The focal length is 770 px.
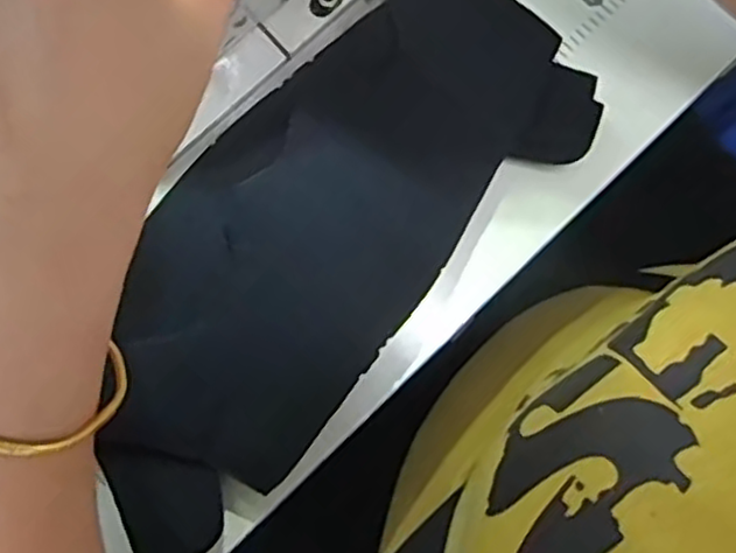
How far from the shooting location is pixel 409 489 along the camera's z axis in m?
0.47

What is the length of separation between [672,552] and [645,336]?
0.247ft

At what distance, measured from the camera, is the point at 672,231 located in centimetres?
47.2

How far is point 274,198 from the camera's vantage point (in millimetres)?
352

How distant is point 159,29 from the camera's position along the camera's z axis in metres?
0.17

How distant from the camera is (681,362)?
0.825ft

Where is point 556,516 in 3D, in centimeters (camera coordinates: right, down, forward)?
(5.3, 6.8, 22.5)

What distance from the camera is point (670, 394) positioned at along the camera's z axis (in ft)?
0.80

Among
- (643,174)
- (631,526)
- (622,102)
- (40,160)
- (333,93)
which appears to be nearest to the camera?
(40,160)

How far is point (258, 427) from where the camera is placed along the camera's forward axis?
0.35 meters

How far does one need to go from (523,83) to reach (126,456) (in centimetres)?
25.3

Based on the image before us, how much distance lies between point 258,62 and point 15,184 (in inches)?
8.37

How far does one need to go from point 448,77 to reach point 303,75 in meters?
0.07

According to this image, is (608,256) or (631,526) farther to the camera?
(608,256)

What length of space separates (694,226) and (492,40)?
0.625 feet

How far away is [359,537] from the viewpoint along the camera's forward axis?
475mm

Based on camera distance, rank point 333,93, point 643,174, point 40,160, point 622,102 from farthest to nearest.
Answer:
point 643,174 > point 622,102 > point 333,93 > point 40,160

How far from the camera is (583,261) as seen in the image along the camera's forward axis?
0.48 metres

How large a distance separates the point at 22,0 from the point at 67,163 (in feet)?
0.14

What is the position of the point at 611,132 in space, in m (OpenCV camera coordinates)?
(0.126, -0.075, 0.402)

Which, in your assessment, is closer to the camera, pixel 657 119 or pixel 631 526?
pixel 631 526

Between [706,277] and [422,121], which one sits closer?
[706,277]

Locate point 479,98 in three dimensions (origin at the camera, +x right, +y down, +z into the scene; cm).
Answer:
(5.4, -8.7, 37.3)
